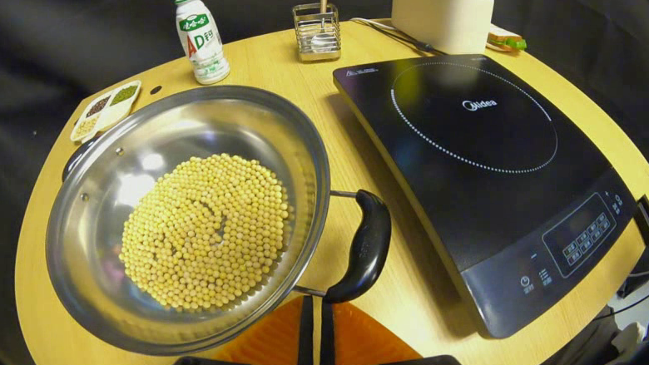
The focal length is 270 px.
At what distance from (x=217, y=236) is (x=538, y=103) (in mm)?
396

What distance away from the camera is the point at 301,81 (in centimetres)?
38.5

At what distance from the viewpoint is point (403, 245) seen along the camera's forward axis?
0.694 feet

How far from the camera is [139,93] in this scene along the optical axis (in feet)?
1.423

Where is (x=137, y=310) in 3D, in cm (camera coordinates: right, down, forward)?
(-15.4, 12.3, 15.7)

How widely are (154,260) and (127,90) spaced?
453mm

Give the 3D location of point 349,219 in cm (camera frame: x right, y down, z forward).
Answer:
(2.2, 3.8, 23.2)

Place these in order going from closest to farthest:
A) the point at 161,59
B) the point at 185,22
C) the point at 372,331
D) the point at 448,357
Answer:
the point at 448,357
the point at 372,331
the point at 185,22
the point at 161,59

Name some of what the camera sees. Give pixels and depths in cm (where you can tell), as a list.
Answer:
- wire holder [317,30]
- table [367,304]: 18.3 cm
- steel pot [101,204]: 21.4 cm
- induction cooktop [483,163]: 19.5 cm
- white toaster [442,13]: 33.8 cm
- divided dish [107,109]: 37.2 cm

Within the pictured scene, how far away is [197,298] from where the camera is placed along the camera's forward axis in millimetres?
179

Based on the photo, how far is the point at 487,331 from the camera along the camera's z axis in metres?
0.117

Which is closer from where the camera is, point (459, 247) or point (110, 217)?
point (459, 247)

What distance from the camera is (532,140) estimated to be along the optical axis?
0.203 metres

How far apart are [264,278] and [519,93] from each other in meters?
0.364

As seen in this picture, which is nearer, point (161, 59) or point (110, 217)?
point (110, 217)

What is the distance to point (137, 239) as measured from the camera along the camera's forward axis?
8.31 inches

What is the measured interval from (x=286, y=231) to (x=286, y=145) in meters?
0.088

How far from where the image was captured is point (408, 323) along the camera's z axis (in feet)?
0.558
